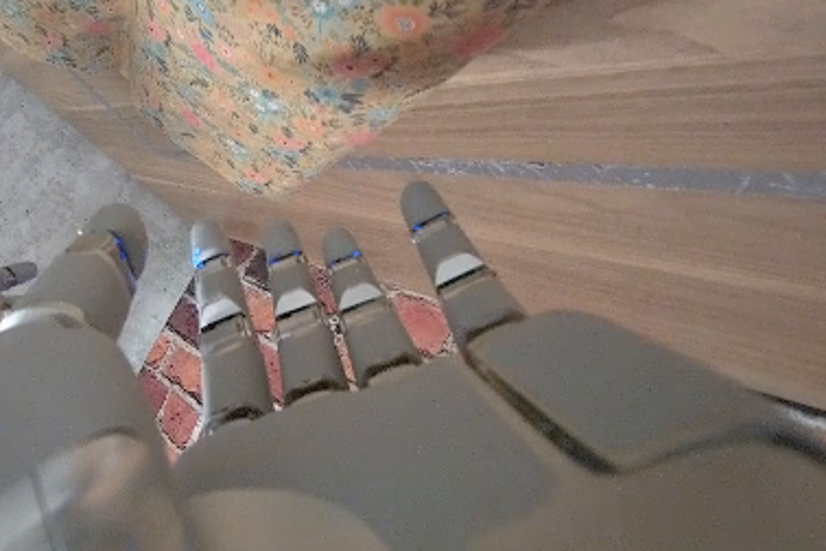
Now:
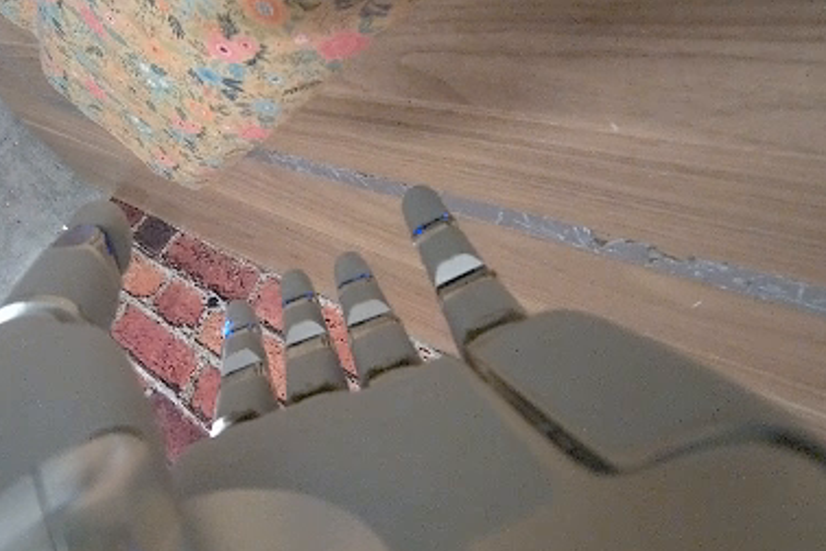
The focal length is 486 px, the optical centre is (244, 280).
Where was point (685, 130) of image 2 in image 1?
out of view
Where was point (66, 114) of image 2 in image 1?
[178, 162]
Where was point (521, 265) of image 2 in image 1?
[770, 238]
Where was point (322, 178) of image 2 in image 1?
[479, 177]
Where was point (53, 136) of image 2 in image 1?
[162, 186]
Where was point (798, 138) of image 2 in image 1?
out of view
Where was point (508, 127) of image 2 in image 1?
[773, 69]
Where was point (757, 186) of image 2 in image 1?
out of view
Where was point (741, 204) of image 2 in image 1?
out of view
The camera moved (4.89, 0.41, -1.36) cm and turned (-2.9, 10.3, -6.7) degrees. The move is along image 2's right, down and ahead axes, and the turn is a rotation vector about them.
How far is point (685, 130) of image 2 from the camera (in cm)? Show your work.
Match in image 1: out of view, so can't triangulate
Estimated depth ≈ 18.1 cm
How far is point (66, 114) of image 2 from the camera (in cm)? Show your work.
Match in image 1: (178, 162)
Lens distortion: small, but non-square pixels can throw off triangulation
Estimated depth ≈ 66.3 cm
